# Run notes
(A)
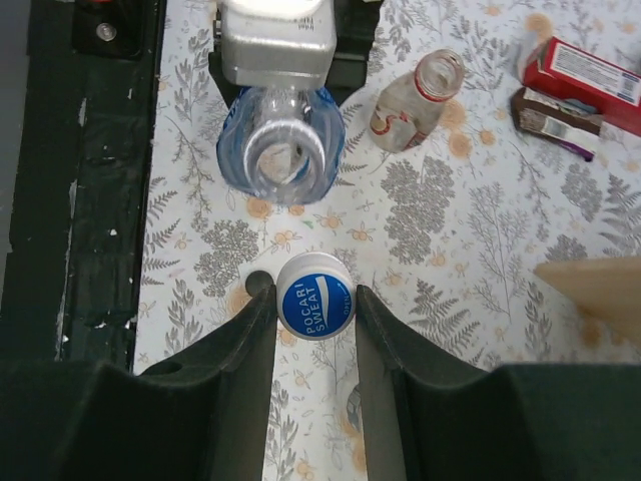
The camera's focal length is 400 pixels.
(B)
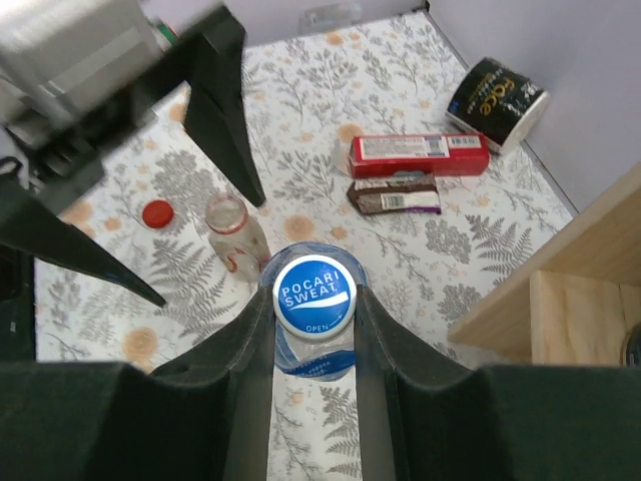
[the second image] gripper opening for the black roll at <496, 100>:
117mm
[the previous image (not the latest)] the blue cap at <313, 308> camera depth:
138mm
